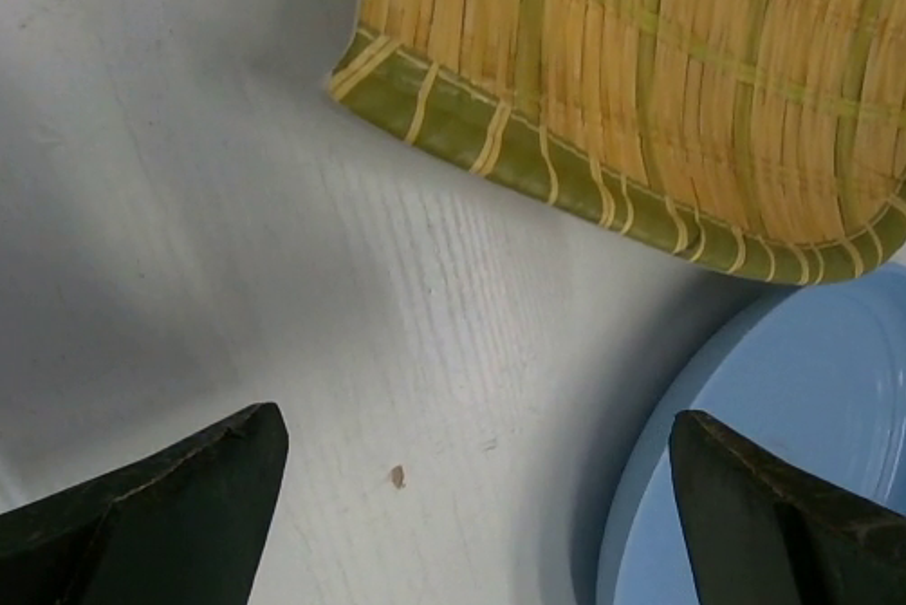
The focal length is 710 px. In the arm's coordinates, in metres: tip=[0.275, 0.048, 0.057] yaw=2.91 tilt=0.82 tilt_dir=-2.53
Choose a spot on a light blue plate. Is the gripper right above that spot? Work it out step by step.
Light blue plate: pixel (834, 376)
Spot straight below the gripper: (385, 369)
Error right in the picture: about 0.193 m
Error up in the picture: about -0.040 m
Picture right, in the arm's axes = (cos(yaw), sin(yaw)) = (cos(2.91), sin(2.91)) = (-0.973, 0.230)
Picture up, in the arm's axes = (-sin(yaw), cos(yaw)) = (-0.230, -0.973)
Move = error right * picture right + error up * picture up = 0.193 * (-0.973, 0.230) + (-0.040) * (-0.230, -0.973) = (-0.179, 0.083) m
Target = tip + move = (0.275, 0.048) + (-0.179, 0.083) = (0.096, 0.131) m
Distance to move = sqrt((-0.179)^2 + 0.083^2) = 0.197 m
Lined up (within 0.02 m)? 0.197 >= 0.02, so no
